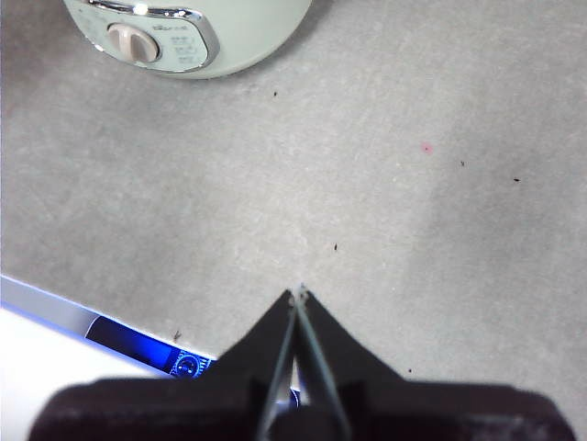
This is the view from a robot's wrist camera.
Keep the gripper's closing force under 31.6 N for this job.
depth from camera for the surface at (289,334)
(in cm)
10.1
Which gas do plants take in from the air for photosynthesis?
Carbon dioxide
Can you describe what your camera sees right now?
I'm looking down at a plain grey surface with a few small dark specks and a pinkish-red spot on it. Part of a pale green appliance with a knob is at the top left, and a white object with a bright blue-lit section is at the bottom left. My dark gripper is at the bottom of the view.
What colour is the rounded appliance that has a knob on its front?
Pale green
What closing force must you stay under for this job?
31.6 N
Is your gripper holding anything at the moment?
No, I don't see anything held in the gripper.
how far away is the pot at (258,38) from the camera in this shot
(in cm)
36.8
